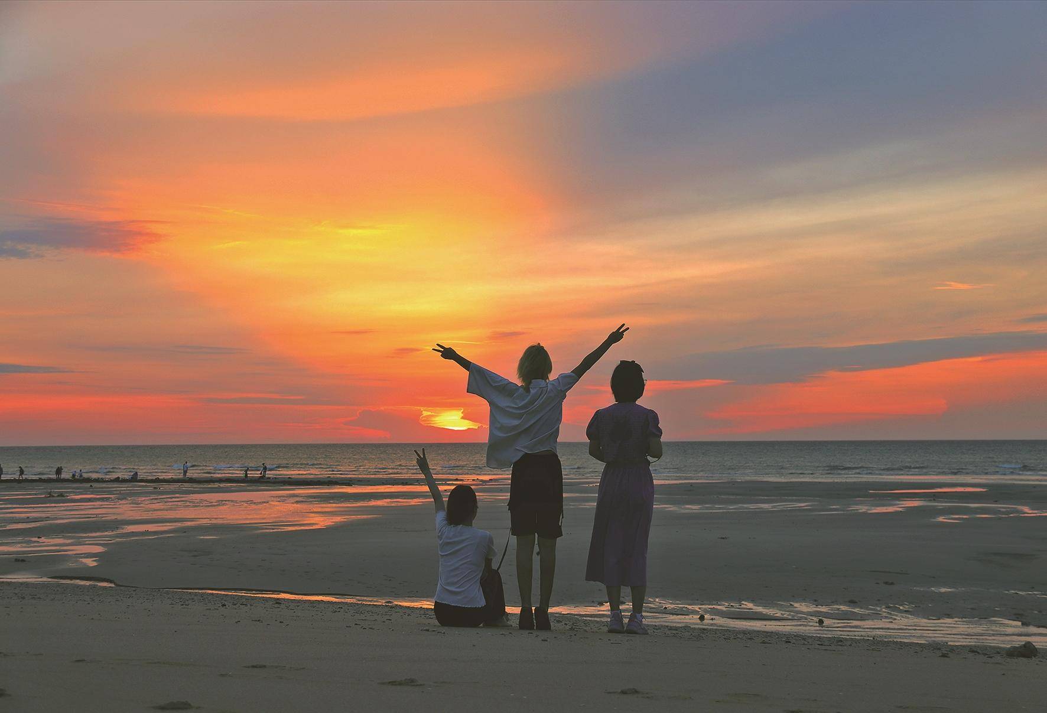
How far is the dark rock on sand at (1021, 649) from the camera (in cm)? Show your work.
Edges: (1005, 653), (1038, 653)
Real span ≈ 25.4 cm
Span in pixels = 1038 − 1005 = 33 px
Focal length ≈ 810 px
Depth = focal length × real span / span in pixels = 810 × 25.4 / 33 = 623.5 cm
